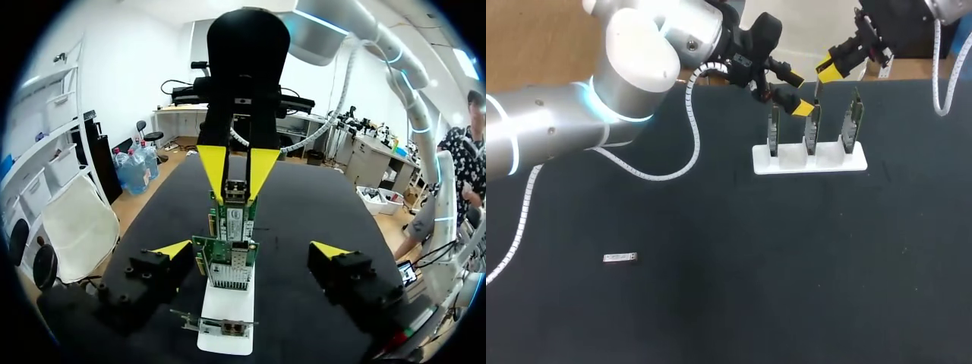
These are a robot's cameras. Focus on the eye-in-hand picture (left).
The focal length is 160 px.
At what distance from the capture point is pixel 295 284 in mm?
242

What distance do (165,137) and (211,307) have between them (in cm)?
320.5

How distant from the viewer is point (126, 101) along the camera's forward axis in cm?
149.0

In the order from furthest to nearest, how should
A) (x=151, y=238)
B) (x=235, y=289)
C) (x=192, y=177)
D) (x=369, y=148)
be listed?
(x=369, y=148), (x=192, y=177), (x=151, y=238), (x=235, y=289)

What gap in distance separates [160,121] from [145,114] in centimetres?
40.4

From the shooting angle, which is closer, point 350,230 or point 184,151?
point 350,230

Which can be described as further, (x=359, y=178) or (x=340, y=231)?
(x=359, y=178)

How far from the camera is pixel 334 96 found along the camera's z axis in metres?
2.32

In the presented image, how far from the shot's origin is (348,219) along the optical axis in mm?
392

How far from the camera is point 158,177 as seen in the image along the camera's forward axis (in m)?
1.81

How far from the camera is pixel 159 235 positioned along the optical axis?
11.73 inches

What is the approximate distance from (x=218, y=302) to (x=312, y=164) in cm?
241.2

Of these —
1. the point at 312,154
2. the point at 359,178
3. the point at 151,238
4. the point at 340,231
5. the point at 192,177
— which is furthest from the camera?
the point at 312,154

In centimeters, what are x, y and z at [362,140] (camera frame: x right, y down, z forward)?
(141.1, -57.3, 158.6)

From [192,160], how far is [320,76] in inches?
112.78

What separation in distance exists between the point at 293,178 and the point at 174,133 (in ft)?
10.45

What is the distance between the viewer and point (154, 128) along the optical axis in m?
2.35

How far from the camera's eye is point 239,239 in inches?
5.96

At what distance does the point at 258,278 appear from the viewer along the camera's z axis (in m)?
0.25

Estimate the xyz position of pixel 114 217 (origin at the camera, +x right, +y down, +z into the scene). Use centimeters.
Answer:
(-72.2, 17.1, 61.3)

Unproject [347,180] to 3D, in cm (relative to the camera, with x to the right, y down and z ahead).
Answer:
(41.5, -1.9, 58.8)

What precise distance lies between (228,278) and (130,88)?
2.60 m

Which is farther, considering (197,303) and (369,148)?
(369,148)
